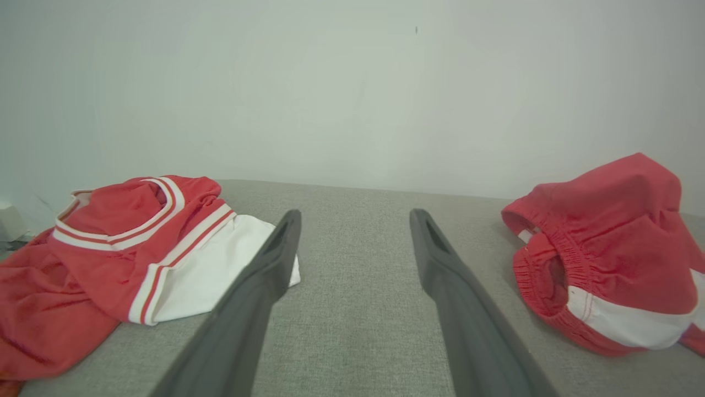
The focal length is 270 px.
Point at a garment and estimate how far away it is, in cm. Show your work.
Position in the image: (610, 263)
Opposite edges: (580, 176), (636, 350)
Size in pixels = sqrt((636 - 580)^2 + (350 - 176)^2) = 183 px
Physical size ≈ 14.8 cm
Depth = focal length * physical size / size in pixels = 270 * 14.8 / 183 = 21.8 cm
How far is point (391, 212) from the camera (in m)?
0.361
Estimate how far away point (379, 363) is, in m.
0.189
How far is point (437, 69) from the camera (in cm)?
48.9
